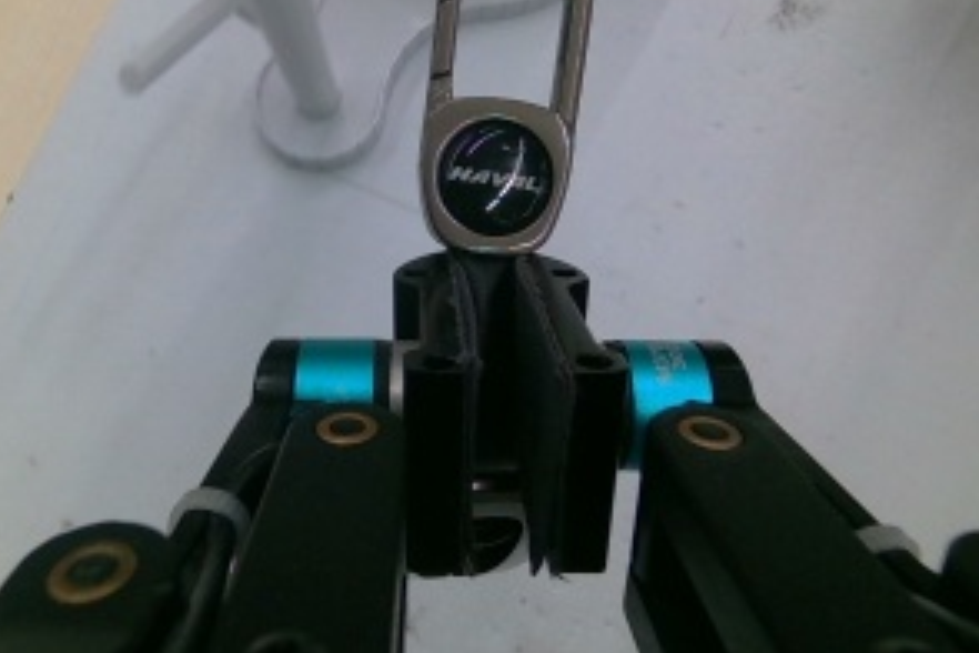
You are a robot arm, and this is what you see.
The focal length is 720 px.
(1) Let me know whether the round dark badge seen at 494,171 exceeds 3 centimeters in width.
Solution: no
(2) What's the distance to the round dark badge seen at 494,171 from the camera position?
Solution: Around 0.116 meters.
